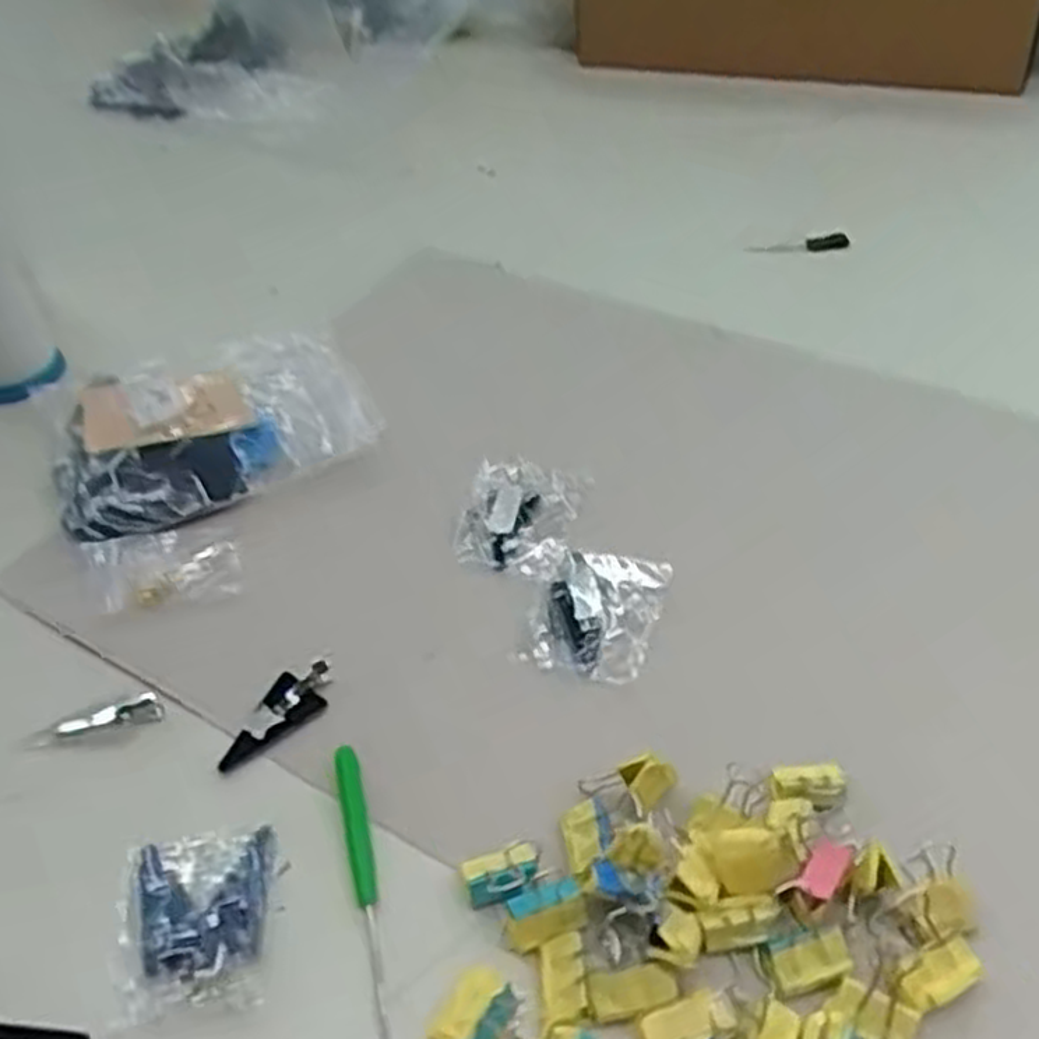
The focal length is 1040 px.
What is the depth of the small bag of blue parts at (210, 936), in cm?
37.7
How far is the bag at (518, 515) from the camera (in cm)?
51.7
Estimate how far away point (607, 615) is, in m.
0.463
